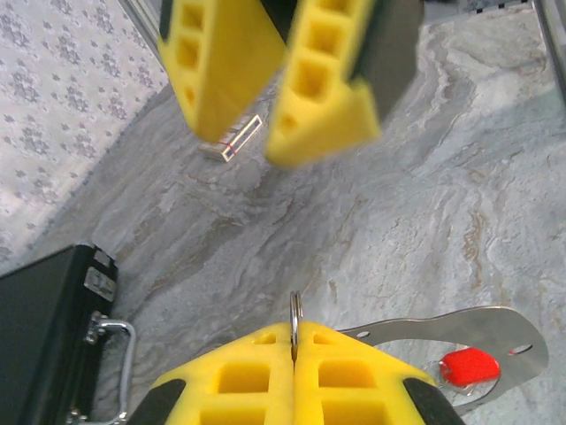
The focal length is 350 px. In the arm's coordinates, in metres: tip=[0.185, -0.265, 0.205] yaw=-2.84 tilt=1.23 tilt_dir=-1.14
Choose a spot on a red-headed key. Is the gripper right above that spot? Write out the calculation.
Red-headed key: pixel (469, 365)
Going straight down, the gripper lands: below the image
Error right in the image ≈ 0.058 m
Error up in the image ≈ 0.048 m
Image right, in the arm's axes = (cos(yaw), sin(yaw)) = (cos(-2.84), sin(-2.84)) = (-0.955, -0.297)
Image up, in the arm's axes = (-sin(yaw), cos(yaw)) = (0.297, -0.955)
Move = error right · image right + error up · image up = 0.058 · (-0.955, -0.297) + 0.048 · (0.297, -0.955) = (-0.041, -0.063) m
New position = tip + move = (0.185, -0.265) + (-0.041, -0.063) = (0.144, -0.328) m
Distance to move = √((-0.041)² + (-0.063)²) = 0.075 m
Lined up (within 0.02 m)? 0.075 ≥ 0.02, so no
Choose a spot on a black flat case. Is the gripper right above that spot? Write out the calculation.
Black flat case: pixel (44, 336)
Going straight down, the gripper lands: below the image
Error right in the image ≈ -0.288 m
Error up in the image ≈ 0.097 m
Image right, in the arm's axes = (cos(yaw), sin(yaw)) = (cos(-2.84), sin(-2.84)) = (-0.955, -0.297)
Image up, in the arm's axes = (-sin(yaw), cos(yaw)) = (0.297, -0.955)
Move = error right · image right + error up · image up = -0.288 · (-0.955, -0.297) + 0.097 · (0.297, -0.955) = (0.304, -0.007) m
New position = tip + move = (0.185, -0.265) + (0.304, -0.007) = (0.489, -0.272) m
Distance to move = √(0.304² + (-0.007)²) = 0.304 m
Lined up (within 0.02 m)? 0.304 ≥ 0.02, so no
